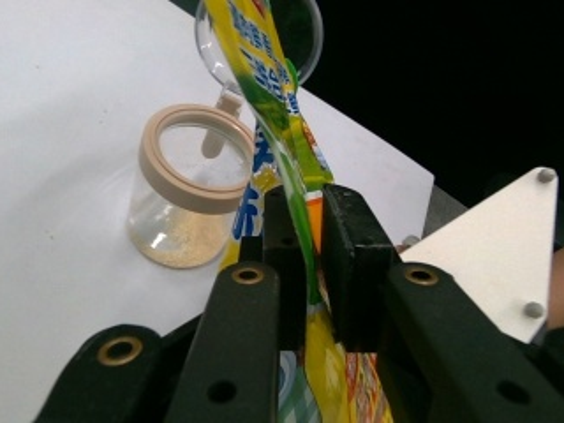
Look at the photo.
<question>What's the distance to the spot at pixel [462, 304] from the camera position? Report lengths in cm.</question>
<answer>6.7</answer>
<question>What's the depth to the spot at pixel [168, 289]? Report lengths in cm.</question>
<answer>27.2</answer>
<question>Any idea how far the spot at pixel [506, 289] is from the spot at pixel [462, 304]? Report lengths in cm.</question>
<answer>8.9</answer>
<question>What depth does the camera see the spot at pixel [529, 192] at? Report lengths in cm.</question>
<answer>15.1</answer>
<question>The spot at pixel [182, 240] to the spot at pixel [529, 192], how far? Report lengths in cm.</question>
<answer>19.7</answer>
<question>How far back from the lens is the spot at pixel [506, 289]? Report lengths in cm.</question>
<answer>14.0</answer>
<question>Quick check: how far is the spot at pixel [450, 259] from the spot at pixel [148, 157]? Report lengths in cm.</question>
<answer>16.4</answer>
